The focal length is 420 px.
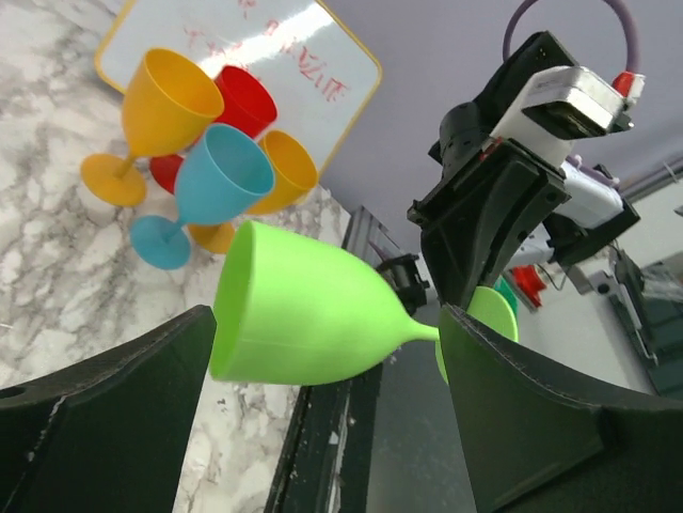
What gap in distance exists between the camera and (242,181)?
45.7cm

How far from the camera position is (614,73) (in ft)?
2.27

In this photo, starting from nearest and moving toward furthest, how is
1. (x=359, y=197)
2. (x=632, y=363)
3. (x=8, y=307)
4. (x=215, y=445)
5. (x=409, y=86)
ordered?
(x=8, y=307), (x=215, y=445), (x=409, y=86), (x=359, y=197), (x=632, y=363)

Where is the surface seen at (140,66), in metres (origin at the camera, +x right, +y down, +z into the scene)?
(-0.189, -0.180, 0.383)

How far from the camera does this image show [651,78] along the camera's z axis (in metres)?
0.70

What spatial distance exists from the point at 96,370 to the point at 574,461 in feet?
0.30

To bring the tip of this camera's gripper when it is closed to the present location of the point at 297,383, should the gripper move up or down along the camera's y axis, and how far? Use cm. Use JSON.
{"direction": "down", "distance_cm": 4.3}

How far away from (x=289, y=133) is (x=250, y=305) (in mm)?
540

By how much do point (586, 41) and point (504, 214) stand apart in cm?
57.5

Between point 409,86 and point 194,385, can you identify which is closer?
point 194,385

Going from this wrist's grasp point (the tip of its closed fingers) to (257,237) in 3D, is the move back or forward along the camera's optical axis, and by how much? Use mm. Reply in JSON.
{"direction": "forward", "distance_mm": 45}

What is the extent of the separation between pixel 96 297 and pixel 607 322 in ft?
9.90

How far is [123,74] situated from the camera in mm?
539

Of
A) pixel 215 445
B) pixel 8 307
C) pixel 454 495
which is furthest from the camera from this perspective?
pixel 454 495

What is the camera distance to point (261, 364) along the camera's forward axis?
192 mm

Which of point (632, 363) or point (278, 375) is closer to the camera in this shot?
point (278, 375)

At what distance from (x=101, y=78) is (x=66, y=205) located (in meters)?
0.23

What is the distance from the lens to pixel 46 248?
1.310 feet

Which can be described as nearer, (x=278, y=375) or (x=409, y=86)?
(x=278, y=375)

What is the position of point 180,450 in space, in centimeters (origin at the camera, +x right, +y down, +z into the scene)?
(-4.7, 5.4, 12.0)

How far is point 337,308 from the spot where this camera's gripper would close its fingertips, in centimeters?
5.1

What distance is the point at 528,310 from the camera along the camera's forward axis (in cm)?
159.8

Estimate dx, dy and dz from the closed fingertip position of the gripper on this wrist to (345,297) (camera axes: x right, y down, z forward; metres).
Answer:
(0.007, -0.001, 0.055)

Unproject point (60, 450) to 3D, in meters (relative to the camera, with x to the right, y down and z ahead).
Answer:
(-0.047, 0.031, 0.069)

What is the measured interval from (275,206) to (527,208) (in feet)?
1.00

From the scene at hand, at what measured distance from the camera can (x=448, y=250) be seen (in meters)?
0.31

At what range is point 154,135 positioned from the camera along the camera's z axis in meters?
0.41
